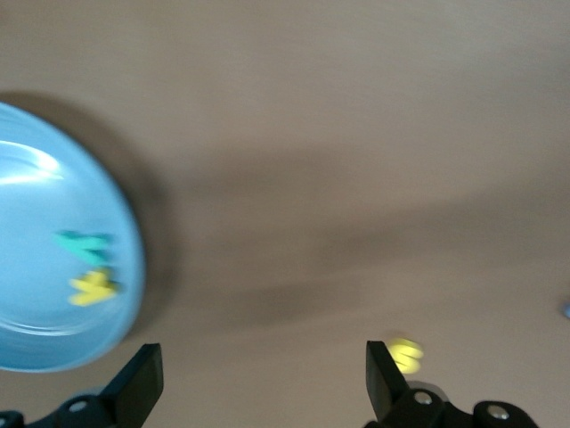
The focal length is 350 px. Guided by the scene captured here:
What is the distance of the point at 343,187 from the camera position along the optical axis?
226mm

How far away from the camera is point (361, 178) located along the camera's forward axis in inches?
8.79

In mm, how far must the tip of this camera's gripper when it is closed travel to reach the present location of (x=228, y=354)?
125

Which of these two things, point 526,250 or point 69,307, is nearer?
point 526,250

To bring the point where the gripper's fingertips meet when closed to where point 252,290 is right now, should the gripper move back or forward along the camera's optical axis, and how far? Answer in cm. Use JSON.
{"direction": "forward", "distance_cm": 9.0}

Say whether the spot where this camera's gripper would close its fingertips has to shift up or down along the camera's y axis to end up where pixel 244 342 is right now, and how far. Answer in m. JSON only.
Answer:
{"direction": "down", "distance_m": 0.035}

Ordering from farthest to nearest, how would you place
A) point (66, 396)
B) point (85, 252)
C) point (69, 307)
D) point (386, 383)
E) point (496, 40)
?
1. point (66, 396)
2. point (69, 307)
3. point (85, 252)
4. point (496, 40)
5. point (386, 383)

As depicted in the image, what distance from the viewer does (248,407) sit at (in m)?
0.291

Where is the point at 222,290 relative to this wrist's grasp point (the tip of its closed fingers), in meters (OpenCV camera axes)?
(-0.038, -0.009, 0.091)

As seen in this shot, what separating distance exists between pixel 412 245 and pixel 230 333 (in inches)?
5.98

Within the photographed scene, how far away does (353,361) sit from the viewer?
0.885 feet

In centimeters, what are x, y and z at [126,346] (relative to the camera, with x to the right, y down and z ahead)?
(-13.1, 10.4, 27.8)

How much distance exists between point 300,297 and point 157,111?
0.160 meters

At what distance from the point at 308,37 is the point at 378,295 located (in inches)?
6.95

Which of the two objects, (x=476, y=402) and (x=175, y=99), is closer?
(x=175, y=99)

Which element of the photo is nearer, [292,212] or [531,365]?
[292,212]

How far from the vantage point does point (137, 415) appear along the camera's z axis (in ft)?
0.409

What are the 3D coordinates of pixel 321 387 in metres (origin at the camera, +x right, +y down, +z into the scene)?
(0.027, 0.138, 0.280)

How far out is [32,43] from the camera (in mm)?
208

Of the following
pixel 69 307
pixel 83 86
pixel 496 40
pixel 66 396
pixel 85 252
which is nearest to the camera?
pixel 496 40

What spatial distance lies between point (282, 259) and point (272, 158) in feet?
0.236

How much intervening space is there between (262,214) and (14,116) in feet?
0.527

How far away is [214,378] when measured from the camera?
28.3 centimetres

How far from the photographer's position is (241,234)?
0.789 ft

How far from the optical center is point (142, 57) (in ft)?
0.680

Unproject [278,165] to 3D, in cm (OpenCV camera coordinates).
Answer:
(-0.6, -3.4, 22.4)

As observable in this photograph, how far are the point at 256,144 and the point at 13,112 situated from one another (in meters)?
0.142
